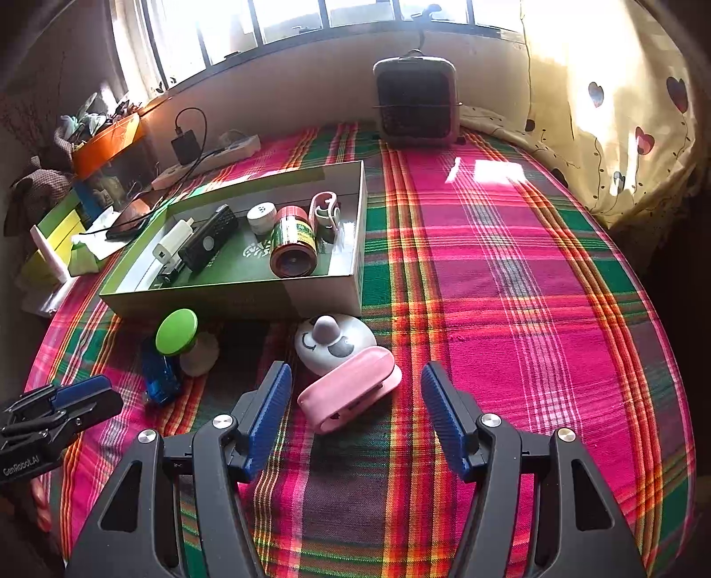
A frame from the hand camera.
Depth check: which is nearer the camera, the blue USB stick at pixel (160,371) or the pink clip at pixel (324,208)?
The blue USB stick.
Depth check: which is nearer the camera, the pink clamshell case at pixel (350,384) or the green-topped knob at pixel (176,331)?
The pink clamshell case.
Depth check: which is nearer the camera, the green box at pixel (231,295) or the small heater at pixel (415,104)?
The green box.
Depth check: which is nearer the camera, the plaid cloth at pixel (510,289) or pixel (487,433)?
Pixel (487,433).
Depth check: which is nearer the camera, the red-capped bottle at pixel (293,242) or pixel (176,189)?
The red-capped bottle at pixel (293,242).
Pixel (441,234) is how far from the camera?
Around 20.1 cm.
